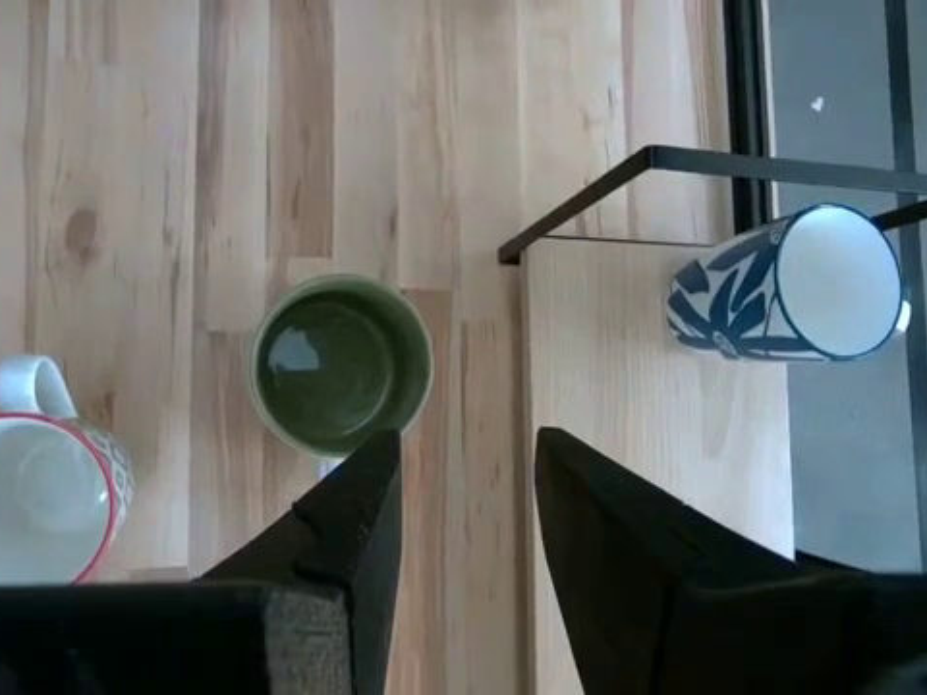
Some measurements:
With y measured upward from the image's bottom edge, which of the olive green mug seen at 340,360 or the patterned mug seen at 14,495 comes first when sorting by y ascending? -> the patterned mug
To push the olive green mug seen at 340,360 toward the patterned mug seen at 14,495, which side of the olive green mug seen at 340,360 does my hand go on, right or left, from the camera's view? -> right
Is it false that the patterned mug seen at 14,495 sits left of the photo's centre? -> no
